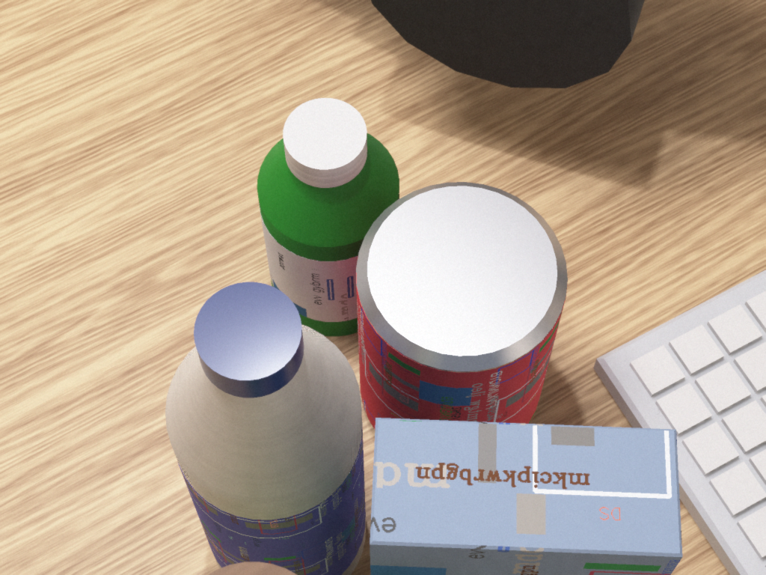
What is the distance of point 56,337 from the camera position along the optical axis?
615 mm

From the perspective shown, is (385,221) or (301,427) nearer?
(301,427)

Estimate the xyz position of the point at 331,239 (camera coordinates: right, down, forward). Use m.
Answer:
(-0.019, -0.018, 0.540)

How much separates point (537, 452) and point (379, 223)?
0.132m

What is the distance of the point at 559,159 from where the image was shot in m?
0.653

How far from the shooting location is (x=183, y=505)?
58.3 cm

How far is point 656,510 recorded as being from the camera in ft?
1.325

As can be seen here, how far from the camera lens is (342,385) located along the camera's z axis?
0.447 m

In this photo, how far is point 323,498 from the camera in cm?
46.2

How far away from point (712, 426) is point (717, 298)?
5.9 centimetres

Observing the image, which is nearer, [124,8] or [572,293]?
[572,293]

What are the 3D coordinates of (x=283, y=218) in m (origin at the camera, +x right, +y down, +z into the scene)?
(-0.037, -0.025, 0.541)

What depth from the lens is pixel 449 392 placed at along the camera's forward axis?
1.677 ft

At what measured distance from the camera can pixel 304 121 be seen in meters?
0.523

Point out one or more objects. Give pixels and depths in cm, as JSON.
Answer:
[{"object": "can", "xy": [458, 306], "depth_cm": 49.9}]

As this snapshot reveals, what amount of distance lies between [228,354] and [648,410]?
23.9cm

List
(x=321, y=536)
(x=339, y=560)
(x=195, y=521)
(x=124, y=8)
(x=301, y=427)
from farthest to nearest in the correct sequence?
(x=124, y=8), (x=195, y=521), (x=339, y=560), (x=321, y=536), (x=301, y=427)

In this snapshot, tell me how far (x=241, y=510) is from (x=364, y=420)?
14.9 centimetres
